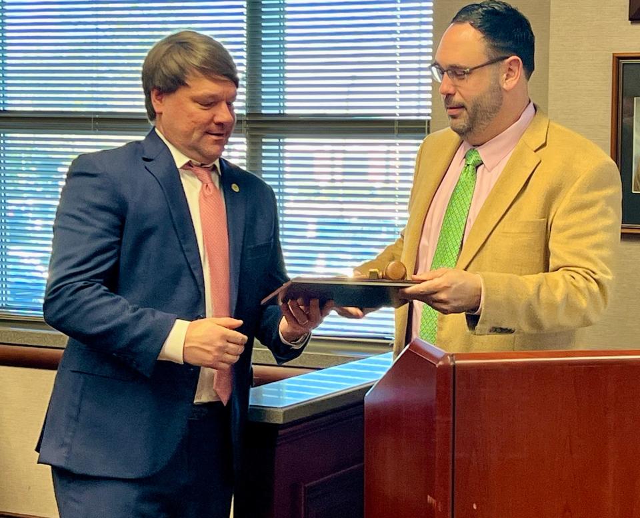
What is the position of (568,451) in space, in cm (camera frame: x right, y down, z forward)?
(32, 25, 121)

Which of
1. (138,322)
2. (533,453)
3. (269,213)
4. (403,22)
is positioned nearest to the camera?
(533,453)

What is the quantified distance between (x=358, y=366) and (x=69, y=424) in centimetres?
106

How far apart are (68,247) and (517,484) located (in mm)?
1177

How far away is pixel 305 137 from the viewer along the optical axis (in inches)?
163

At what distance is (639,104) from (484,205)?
1.11m

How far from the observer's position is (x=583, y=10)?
3000 mm

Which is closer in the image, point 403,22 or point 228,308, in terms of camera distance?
point 228,308

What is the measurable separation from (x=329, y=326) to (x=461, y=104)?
2013mm

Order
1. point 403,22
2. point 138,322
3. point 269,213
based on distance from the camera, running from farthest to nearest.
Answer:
point 403,22 > point 269,213 > point 138,322

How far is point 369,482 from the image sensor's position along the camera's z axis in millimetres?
1587

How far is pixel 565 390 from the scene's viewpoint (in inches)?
47.3

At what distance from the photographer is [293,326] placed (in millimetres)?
2244

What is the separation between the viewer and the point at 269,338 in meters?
2.31

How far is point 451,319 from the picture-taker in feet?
7.11

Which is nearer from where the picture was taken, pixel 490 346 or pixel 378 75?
pixel 490 346

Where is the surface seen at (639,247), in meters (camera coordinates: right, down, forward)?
(1.04, -0.04, 3.00)

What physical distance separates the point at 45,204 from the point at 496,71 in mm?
2918

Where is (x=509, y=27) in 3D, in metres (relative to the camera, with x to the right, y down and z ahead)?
(0.46, -0.56, 2.24)

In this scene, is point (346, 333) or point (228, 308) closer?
point (228, 308)

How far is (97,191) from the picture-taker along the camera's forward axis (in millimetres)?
2016

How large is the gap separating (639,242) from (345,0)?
1722mm

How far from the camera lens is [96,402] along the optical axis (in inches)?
79.1
